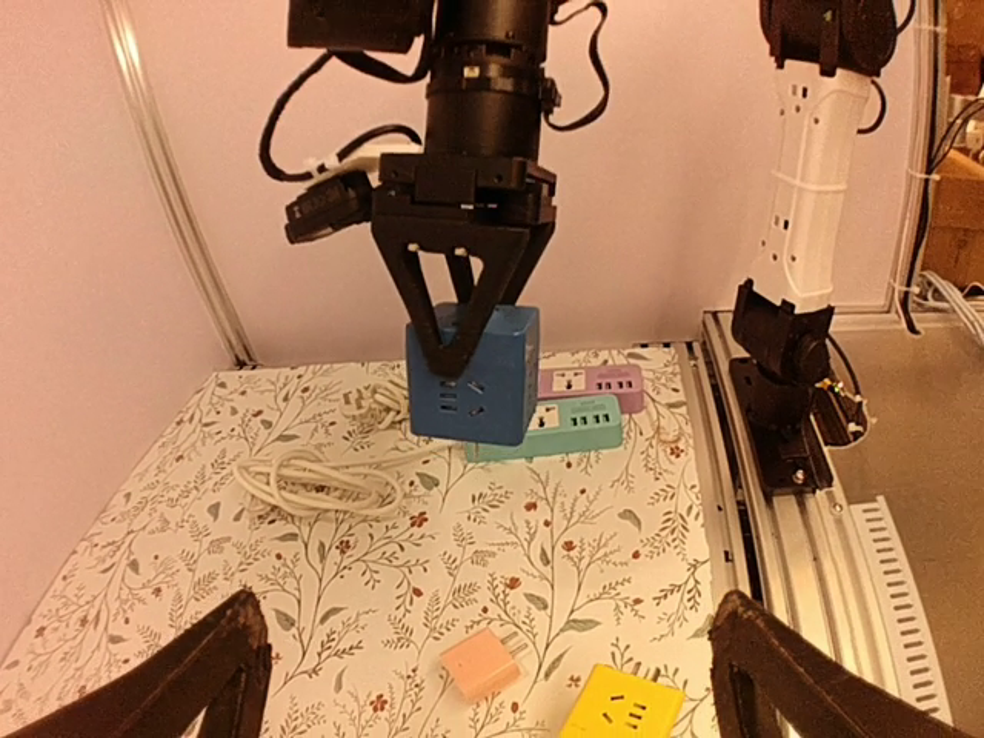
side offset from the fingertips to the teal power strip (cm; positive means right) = 8.9
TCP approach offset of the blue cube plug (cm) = 15.7
